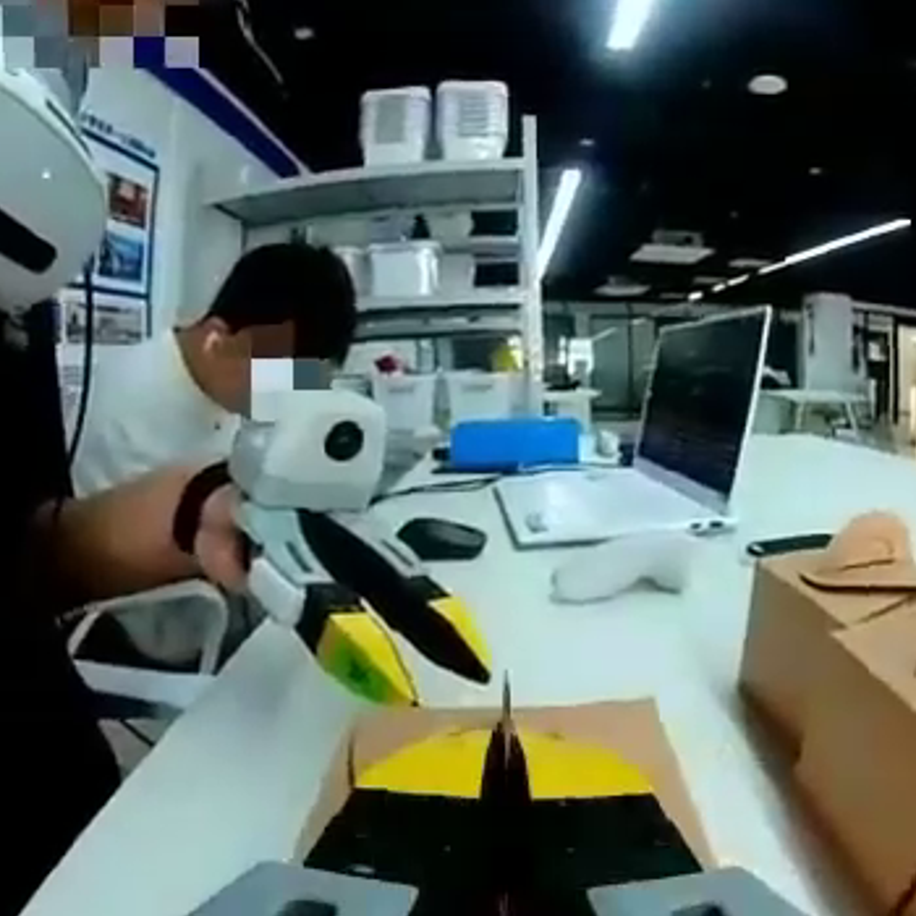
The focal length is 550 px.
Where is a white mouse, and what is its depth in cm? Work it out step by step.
Location: (600, 574)
Edge pixels: (553, 576), (688, 559)
Size in the image = sqrt((688 - 553)^2 + (576 - 559)^2) = 136 px
Physical size ≈ 11.5 cm
Depth = focal length * physical size / size in the image = 550 * 11.5 / 136 = 46.5 cm
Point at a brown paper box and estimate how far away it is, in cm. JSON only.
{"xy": [820, 590], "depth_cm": 23.1}
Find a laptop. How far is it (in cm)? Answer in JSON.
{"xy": [676, 485], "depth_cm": 73.6}
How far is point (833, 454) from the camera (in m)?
1.16
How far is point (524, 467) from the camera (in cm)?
110.5
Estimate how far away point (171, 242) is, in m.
1.95
